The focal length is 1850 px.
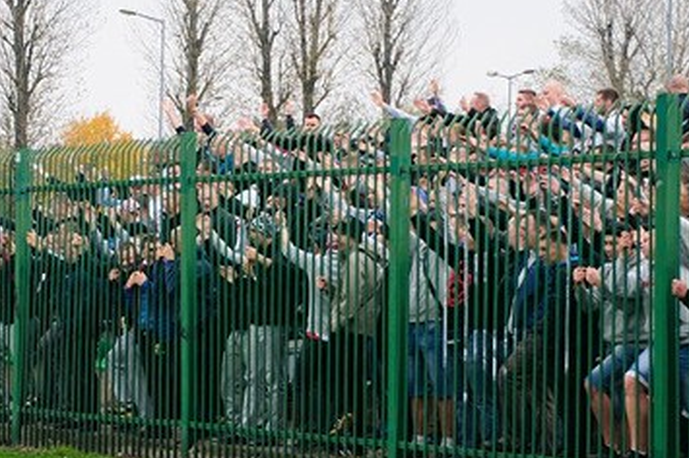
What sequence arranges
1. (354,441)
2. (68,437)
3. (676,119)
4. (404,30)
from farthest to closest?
1. (404,30)
2. (68,437)
3. (354,441)
4. (676,119)

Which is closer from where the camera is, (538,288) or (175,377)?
(538,288)

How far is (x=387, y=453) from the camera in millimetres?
13520

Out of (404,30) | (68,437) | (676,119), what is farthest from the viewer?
(404,30)

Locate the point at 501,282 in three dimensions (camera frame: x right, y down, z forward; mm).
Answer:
(1071, 364, 12606)

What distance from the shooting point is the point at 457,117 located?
43.2 ft

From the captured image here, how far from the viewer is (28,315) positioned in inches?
674

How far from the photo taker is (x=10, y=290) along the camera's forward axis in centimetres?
1730

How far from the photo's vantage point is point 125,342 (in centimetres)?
1589

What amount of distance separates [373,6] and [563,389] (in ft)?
128

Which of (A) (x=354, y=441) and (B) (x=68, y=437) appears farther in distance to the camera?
(B) (x=68, y=437)

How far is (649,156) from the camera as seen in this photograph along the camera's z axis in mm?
11699

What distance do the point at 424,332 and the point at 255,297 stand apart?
74.1 inches

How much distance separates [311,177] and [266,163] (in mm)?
616

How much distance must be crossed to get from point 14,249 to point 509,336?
6377 mm

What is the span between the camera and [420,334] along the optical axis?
43.6 feet

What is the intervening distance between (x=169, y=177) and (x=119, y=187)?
2.50 feet

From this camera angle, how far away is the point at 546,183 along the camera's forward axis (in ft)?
40.2

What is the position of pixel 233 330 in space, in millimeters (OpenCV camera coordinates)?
(-890, 819, 14855)

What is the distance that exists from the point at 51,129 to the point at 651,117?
43651 millimetres

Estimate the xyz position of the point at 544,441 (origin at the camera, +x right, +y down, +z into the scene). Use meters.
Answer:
(1.33, 1.42, 12.31)

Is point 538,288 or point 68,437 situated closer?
point 538,288

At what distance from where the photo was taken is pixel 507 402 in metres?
12.6
